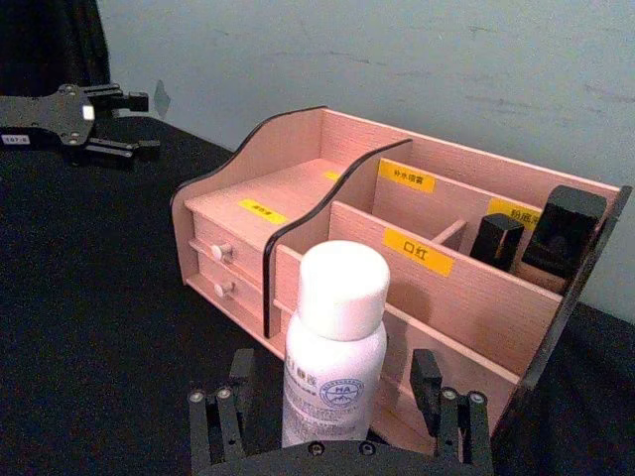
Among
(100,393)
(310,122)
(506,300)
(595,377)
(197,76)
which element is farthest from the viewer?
(197,76)

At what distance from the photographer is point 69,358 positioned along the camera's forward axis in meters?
0.282

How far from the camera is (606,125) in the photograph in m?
0.323

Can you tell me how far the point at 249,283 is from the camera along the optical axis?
0.300 m

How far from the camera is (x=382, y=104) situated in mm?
460

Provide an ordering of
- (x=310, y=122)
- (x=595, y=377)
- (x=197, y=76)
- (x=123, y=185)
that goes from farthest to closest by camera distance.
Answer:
(x=197, y=76)
(x=123, y=185)
(x=310, y=122)
(x=595, y=377)

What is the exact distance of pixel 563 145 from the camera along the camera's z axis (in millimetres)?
350

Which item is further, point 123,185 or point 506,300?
point 123,185

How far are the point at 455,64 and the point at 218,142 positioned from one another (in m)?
0.456

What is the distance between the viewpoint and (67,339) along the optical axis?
0.973 feet

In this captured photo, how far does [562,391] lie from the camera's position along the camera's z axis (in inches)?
11.00

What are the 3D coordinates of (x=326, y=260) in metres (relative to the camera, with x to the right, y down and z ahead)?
(0.005, 0.009, 0.154)

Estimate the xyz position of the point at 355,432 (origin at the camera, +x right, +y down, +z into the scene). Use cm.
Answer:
(1.9, 9.1, 18.2)

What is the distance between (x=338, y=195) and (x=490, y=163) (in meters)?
0.127

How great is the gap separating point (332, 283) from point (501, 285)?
130 mm

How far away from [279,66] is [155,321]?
15.60 inches

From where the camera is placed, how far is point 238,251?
0.996 ft

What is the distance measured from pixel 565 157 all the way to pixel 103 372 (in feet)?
1.377

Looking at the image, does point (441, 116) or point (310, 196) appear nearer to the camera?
point (310, 196)

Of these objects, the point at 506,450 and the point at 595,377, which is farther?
the point at 595,377

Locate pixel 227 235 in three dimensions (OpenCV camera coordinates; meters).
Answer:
(-0.068, -0.002, 0.304)

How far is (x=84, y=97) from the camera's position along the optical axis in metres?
0.359

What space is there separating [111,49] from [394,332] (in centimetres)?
95.4
